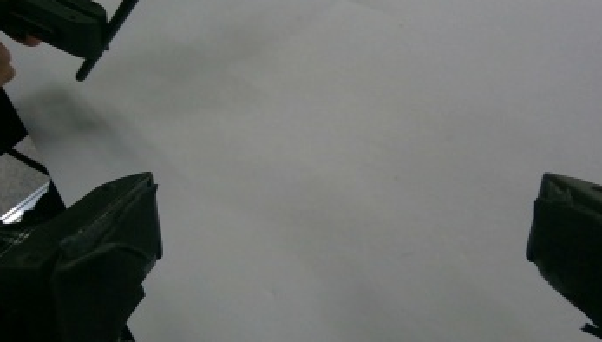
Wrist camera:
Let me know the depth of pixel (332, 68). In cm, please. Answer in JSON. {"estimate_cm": 26.9}
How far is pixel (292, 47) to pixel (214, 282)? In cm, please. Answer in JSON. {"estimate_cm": 18.6}
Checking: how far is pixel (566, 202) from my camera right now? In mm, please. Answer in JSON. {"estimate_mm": 77}
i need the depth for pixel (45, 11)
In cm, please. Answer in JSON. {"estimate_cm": 19.9}
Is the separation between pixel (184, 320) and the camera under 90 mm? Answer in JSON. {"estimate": false}
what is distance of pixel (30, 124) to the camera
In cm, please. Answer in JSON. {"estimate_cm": 32.3}
